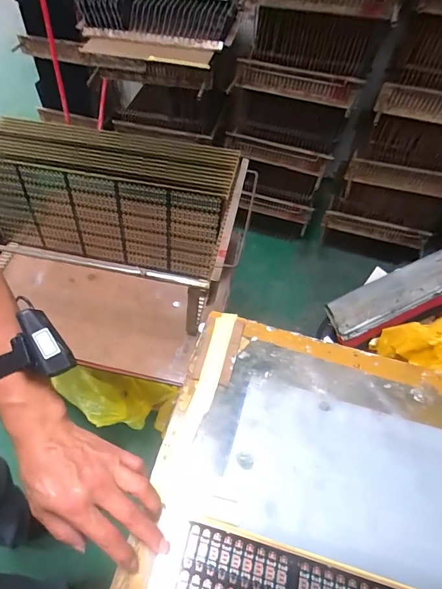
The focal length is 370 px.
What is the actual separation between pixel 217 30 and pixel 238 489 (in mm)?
1495

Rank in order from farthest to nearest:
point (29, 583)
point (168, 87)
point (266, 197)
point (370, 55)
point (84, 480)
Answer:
1. point (266, 197)
2. point (168, 87)
3. point (370, 55)
4. point (29, 583)
5. point (84, 480)

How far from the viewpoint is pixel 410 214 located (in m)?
1.680

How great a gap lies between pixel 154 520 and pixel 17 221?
0.886 meters

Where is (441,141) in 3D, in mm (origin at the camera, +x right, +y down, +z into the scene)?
(733, -506, 1450)

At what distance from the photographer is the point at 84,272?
0.981 m

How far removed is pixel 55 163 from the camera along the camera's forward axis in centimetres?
84.7

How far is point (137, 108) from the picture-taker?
1581mm

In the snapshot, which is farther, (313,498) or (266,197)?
(266,197)

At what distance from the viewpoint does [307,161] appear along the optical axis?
1583mm

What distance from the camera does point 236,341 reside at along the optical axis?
0.500 meters

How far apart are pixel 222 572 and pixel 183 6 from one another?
1510 millimetres

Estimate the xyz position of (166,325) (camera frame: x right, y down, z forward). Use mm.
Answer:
(-148, 86, 933)

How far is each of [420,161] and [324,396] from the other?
133.3 centimetres

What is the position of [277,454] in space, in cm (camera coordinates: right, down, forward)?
(6.0, 18.6, 41.6)

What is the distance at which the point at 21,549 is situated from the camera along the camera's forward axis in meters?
0.971

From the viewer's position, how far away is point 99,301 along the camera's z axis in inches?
37.41

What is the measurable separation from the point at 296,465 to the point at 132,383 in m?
0.791

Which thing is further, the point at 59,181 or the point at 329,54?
the point at 329,54

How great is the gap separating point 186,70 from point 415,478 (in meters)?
1.343

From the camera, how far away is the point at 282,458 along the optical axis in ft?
1.358

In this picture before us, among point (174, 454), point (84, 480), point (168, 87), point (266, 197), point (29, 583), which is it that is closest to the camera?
point (84, 480)

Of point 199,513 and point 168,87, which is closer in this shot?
point 199,513
